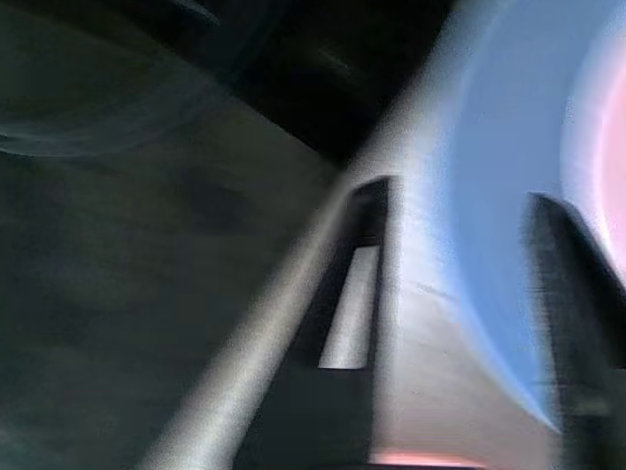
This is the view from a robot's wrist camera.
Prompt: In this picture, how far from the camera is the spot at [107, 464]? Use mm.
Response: Looks like 227 millimetres.

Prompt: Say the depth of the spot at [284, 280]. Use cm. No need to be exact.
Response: 21 centimetres, roughly.

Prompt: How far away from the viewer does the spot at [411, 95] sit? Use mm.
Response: It's 188 millimetres away.

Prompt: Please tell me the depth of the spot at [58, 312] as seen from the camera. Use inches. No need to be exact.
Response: Depth: 9 inches.

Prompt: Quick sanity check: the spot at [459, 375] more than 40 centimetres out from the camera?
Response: No.

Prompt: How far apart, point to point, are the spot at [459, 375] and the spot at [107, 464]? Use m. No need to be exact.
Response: Roughly 0.13 metres.

